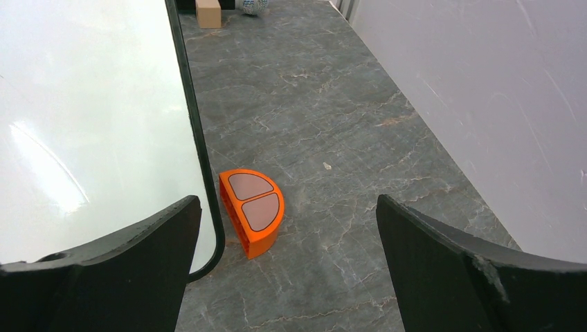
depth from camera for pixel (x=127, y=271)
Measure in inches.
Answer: 3.3 inches.
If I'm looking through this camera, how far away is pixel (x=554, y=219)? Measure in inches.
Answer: 10.6 inches.
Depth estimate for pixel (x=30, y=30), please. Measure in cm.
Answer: 14.2 centimetres.
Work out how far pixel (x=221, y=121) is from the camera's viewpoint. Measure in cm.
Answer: 31.2 centimetres.
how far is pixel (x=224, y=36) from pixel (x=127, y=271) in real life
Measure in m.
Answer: 0.398 metres.
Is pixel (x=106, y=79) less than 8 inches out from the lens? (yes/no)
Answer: Yes.
